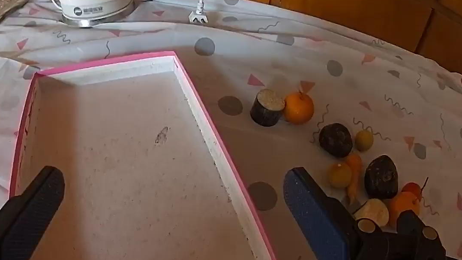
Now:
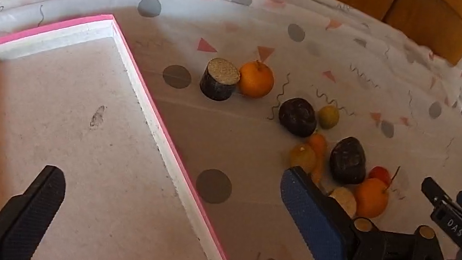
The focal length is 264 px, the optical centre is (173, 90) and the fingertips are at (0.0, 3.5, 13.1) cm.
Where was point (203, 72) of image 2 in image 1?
[253, 102]
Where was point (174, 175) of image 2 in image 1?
[228, 184]
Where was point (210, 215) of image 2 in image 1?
[258, 220]
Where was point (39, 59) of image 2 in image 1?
[107, 86]
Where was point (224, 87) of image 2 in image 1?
[271, 114]
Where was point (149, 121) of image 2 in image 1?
[207, 140]
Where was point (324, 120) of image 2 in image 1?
[360, 143]
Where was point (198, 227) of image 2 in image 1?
[248, 228]
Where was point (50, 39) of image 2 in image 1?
[118, 70]
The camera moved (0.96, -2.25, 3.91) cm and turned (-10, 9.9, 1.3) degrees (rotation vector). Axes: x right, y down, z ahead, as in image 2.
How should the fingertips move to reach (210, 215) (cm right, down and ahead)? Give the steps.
Match in image 1: (258, 220)
Lens distortion: too large to triangulate
Depth by eye ≈ 18.6 cm
Right of the camera ≈ 2.9 cm
Down from the camera ≈ 9.6 cm
From the fingertips = (right, down, depth) - fingertips = (2.9, 9.6, 18.6) - (0.0, 3.5, 13.1) = (2.9, 6.1, 5.5) cm
Is that point where the fingertips would close? no
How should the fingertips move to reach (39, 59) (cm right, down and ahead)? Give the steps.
Match in image 1: (107, 86)
Lens distortion: too large to triangulate
Depth by eye ≈ 26.2 cm
Right of the camera ≈ -14.7 cm
Down from the camera ≈ -3.4 cm
From the fingertips = (right, down, depth) - fingertips = (-14.7, -3.4, 26.2) - (0.0, 3.5, 13.1) = (-14.7, -6.9, 13.1) cm
Is that point where the fingertips would close? no
